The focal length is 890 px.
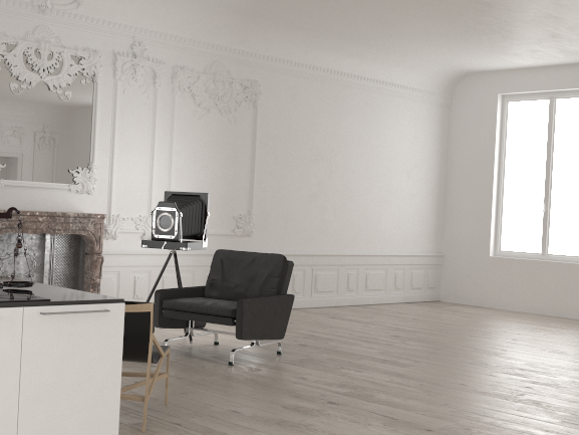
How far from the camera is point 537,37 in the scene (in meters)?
11.9

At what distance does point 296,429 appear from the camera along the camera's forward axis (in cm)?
562

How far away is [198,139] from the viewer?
11.2m

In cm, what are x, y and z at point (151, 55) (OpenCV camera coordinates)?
(-167, -195, 1062)

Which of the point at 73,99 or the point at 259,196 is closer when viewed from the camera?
the point at 73,99

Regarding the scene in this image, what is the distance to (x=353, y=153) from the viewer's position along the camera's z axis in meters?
13.5

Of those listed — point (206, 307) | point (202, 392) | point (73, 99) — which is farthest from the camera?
point (73, 99)

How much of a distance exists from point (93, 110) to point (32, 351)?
20.9 ft

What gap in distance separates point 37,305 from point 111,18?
671 cm

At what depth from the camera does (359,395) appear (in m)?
6.83

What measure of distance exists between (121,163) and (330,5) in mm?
3079

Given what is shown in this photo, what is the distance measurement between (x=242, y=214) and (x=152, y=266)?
1.62 m

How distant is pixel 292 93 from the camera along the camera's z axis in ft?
40.8

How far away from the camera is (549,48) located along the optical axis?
1263cm

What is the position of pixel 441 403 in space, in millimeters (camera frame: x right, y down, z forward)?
(1125, 1386, 6741)

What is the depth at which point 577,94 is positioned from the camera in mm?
13846

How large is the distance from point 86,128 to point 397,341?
4.25 m

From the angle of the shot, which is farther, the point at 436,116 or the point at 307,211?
the point at 436,116

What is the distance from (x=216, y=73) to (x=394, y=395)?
5.73 m

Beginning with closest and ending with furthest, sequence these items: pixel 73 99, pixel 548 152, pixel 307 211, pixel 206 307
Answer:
pixel 206 307 < pixel 73 99 < pixel 307 211 < pixel 548 152

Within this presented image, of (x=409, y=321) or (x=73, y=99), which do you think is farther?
(x=409, y=321)

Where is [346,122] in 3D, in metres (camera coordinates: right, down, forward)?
(0.84, -1.42, 13.31)

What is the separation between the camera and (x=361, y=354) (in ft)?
29.2
